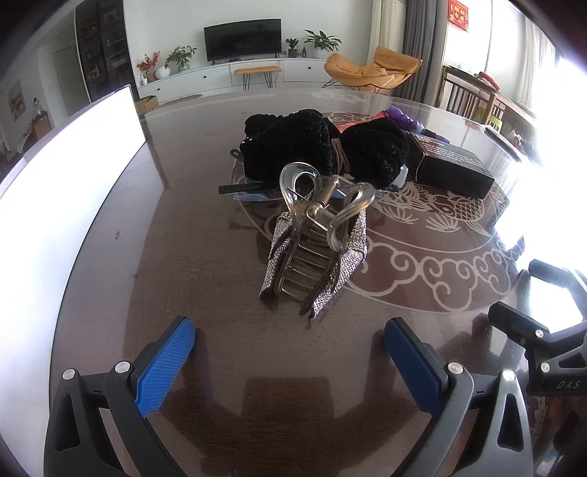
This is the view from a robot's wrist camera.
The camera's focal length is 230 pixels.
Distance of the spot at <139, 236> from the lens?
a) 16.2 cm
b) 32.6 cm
a
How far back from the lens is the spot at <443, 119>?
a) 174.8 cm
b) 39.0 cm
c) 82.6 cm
b
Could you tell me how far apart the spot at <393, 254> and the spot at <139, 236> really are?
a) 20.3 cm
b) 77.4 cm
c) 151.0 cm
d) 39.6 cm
a
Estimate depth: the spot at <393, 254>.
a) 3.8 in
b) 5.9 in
b
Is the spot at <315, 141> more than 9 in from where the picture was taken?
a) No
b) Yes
a
